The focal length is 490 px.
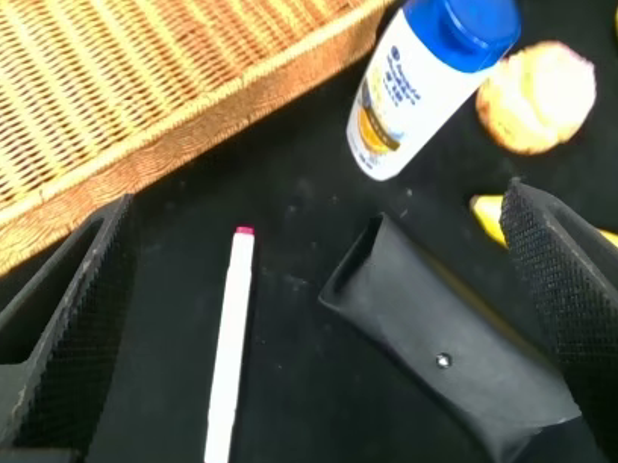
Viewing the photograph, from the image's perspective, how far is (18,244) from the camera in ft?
0.943

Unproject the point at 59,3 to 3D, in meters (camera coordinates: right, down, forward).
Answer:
(-0.185, -0.169, 0.348)

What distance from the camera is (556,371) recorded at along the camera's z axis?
1.026 feet

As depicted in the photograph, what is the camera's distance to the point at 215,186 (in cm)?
34.2

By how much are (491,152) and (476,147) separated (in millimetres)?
12

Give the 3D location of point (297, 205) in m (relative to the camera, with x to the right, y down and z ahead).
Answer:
(-0.008, -0.019, 0.347)

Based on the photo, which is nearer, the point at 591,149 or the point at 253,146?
the point at 253,146

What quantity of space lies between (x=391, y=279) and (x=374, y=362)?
0.202 feet

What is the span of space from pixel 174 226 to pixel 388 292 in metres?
0.149

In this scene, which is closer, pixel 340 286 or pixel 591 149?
pixel 340 286

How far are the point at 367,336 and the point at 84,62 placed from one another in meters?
0.277

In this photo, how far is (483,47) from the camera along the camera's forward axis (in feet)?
0.678

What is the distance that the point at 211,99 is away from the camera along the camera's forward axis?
11.13 inches

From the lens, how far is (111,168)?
10.85 inches

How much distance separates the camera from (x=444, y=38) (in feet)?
0.702

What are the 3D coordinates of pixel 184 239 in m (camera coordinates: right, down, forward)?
(-0.086, 0.006, 0.331)

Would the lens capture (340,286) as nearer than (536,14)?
Yes

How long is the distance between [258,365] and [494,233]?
18.8 cm

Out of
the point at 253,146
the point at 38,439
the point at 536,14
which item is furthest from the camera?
the point at 536,14

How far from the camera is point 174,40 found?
1.165 feet

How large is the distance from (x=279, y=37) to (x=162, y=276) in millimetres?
199

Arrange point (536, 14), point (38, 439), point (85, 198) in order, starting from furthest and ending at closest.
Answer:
point (536, 14) > point (85, 198) > point (38, 439)

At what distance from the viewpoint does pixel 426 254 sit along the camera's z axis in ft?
1.047
